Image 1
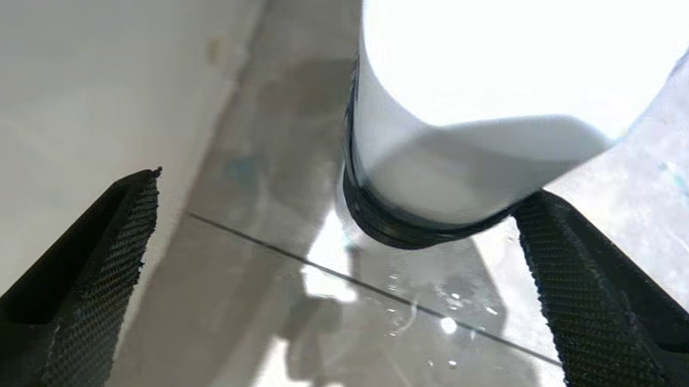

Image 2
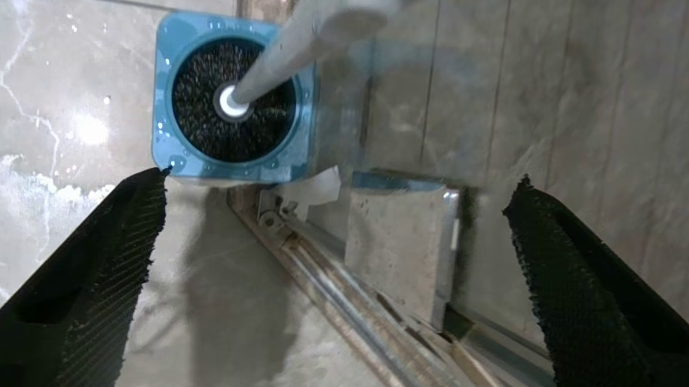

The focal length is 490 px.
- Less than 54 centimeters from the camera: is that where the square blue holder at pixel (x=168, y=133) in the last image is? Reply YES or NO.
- YES.
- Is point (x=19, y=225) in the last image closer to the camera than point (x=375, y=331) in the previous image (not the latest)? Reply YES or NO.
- NO.
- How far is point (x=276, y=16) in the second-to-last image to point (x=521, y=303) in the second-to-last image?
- 24.7 centimeters.
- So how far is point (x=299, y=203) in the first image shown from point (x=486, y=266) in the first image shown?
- 12.2 centimeters.
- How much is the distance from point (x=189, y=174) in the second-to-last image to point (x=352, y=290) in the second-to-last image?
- 13.1 centimeters.
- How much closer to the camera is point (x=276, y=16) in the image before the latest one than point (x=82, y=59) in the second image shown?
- 8.6 centimeters.
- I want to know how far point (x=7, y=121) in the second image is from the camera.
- 40.5 centimeters.
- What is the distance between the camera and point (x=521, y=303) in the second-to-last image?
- 30.3 centimeters.
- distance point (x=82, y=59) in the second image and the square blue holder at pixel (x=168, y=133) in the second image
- 20.2 centimeters.
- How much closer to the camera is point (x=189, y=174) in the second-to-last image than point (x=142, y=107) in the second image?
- 13.3 centimeters.
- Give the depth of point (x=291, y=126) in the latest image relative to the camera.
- 32.6 centimeters.
